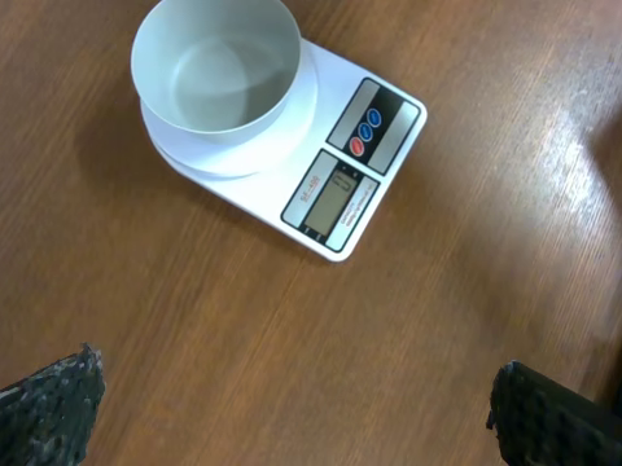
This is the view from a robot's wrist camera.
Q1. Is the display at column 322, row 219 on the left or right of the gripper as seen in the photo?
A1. right

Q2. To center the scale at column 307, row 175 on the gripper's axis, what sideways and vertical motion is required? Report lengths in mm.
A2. right 3 millimetres, down 35 millimetres

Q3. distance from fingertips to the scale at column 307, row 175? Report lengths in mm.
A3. 255 millimetres

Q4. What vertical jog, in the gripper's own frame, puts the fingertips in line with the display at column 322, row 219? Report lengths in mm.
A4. down 65 millimetres

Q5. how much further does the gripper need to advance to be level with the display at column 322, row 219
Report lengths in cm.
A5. 23.3 centimetres

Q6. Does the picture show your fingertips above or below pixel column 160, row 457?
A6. above

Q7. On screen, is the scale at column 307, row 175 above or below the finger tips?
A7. above

